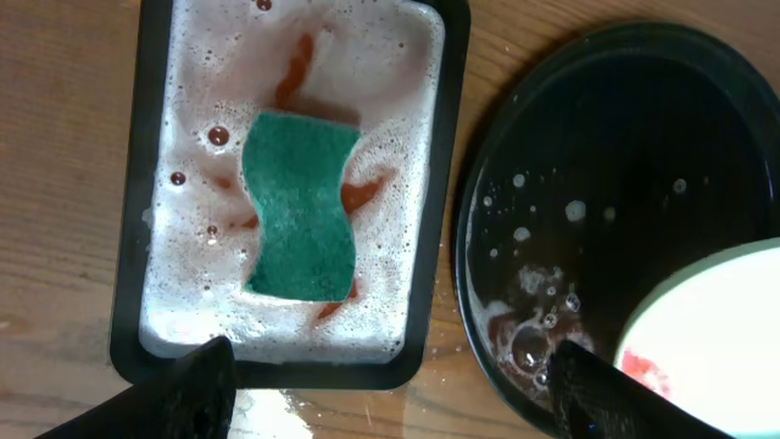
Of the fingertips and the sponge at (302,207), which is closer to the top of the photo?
the sponge at (302,207)
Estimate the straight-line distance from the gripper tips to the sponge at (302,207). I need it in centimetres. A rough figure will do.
about 17 centimetres
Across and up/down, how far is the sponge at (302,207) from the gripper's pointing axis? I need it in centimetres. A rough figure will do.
6 centimetres to the left; 3 centimetres down
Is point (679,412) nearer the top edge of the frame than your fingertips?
no
